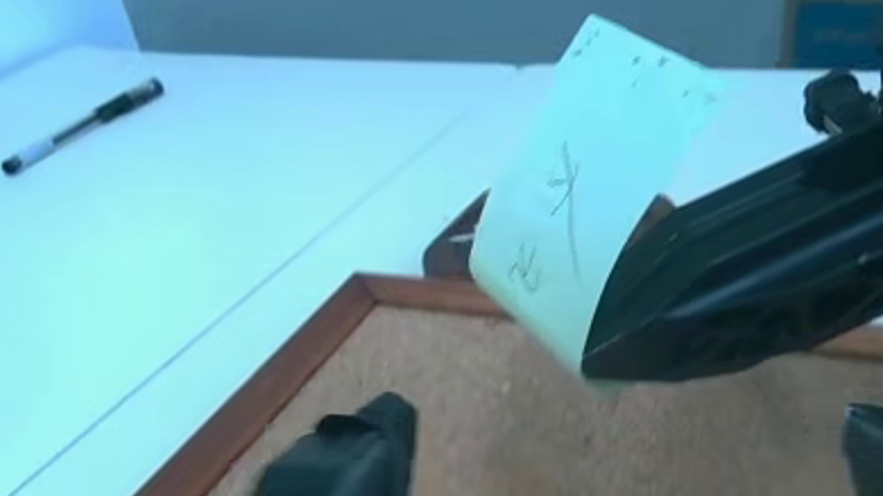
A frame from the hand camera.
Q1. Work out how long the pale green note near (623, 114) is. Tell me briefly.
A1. About 56 millimetres.

